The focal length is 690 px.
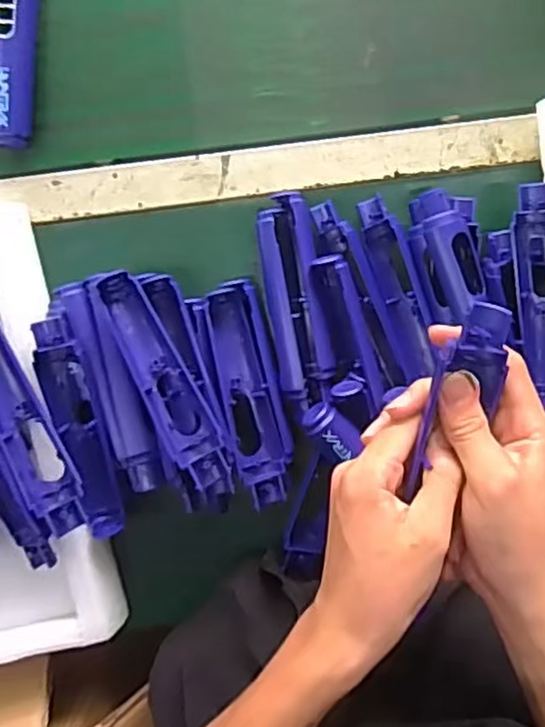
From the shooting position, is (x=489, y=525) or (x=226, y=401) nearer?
(x=489, y=525)

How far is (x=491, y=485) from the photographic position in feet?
1.121

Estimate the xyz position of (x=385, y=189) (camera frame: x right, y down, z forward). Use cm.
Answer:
(9.7, -15.0, 56.9)

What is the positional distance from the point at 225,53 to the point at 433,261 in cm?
25.6

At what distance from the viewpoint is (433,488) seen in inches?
14.08

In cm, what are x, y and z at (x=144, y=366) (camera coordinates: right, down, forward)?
(-9.5, -0.2, 55.9)

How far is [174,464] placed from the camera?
21.52 inches

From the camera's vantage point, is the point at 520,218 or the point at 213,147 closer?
the point at 520,218

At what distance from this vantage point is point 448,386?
35.4cm

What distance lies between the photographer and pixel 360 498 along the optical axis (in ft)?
1.172

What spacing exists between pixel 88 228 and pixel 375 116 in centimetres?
27.1

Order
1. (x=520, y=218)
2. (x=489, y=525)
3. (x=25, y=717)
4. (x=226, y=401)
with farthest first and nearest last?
(x=25, y=717)
(x=226, y=401)
(x=520, y=218)
(x=489, y=525)

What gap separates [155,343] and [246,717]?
28.3 cm

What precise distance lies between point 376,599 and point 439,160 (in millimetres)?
364

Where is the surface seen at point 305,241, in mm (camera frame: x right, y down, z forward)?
(28, -101, 554)

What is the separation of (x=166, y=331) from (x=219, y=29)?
0.261m

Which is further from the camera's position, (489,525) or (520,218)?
(520,218)

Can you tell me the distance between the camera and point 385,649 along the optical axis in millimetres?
356

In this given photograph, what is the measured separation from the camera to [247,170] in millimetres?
576

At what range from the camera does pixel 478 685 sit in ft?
1.410

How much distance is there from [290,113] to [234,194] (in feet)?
0.285

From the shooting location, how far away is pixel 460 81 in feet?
1.822

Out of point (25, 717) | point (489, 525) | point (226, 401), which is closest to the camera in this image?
point (489, 525)
